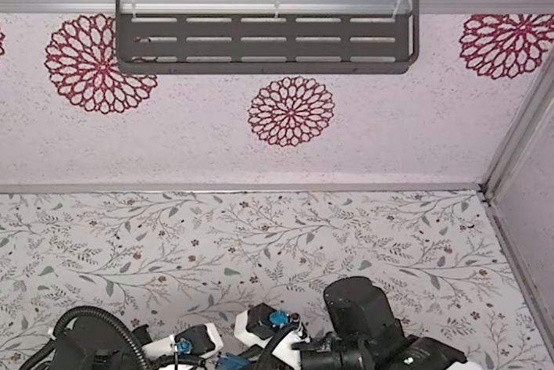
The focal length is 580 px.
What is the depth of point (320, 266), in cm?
111.7
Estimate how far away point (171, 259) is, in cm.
112.0
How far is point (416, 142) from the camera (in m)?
1.205
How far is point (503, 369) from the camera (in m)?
0.979
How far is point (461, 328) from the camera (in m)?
1.027
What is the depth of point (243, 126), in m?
1.172
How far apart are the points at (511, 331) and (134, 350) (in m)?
0.793
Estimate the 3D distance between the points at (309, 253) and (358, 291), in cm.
50.1
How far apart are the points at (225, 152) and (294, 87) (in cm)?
20.2
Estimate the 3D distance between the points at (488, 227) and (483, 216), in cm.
3.8
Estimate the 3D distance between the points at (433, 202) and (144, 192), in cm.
60.8
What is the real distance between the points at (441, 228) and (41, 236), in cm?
80.3
